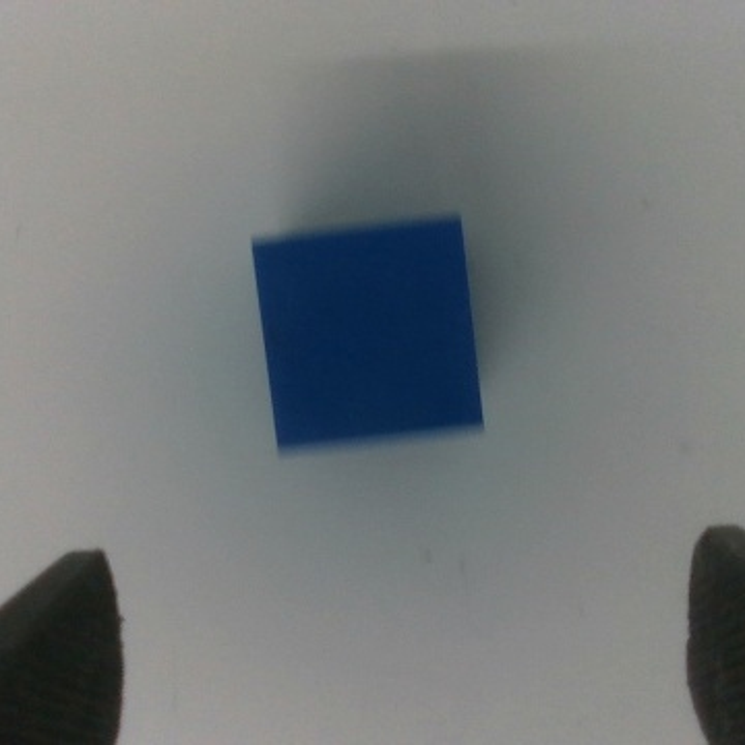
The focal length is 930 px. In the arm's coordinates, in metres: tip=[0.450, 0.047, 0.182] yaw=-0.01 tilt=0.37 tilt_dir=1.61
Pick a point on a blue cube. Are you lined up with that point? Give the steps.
Blue cube: pixel (365, 286)
Going straight down, the gripper lands at: (413, 469)
Offset right in the picture ≈ -0.009 m
Offset up in the picture ≈ 0.049 m
Picture right, in the arm's axes = (cos(yaw), sin(yaw)) = (cos(-0.01), sin(-0.01)) = (1.000, -0.010)
Picture up, in the arm's axes = (-sin(yaw), cos(yaw)) = (0.010, 1.000)
Move = offset right * picture right + offset up * picture up = -0.009 * (1.000, -0.010) + 0.049 * (0.010, 1.000) = (-0.009, 0.049) m
New position = tip + move = (0.450, 0.047) + (-0.009, 0.049) = (0.441, 0.096) m
Distance to move = sqrt((-0.009)^2 + 0.049^2) = 0.050 m
Lined up (within 0.02 m)? 0.050 >= 0.02, so no
